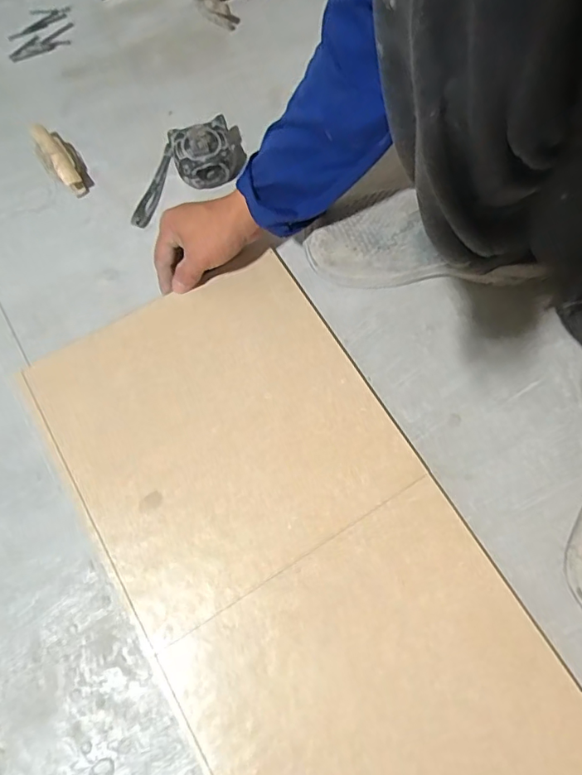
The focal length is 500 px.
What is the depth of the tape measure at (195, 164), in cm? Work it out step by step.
Edges: (130, 219), (246, 157)
Physical span ~ 15.1 cm
Span in the image = sqrt((246 - 130)**2 + (219 - 157)**2) = 132 px
Distance from the camera = focal length * physical span / span in the image = 500 * 15.1 / 132 = 57.2 cm
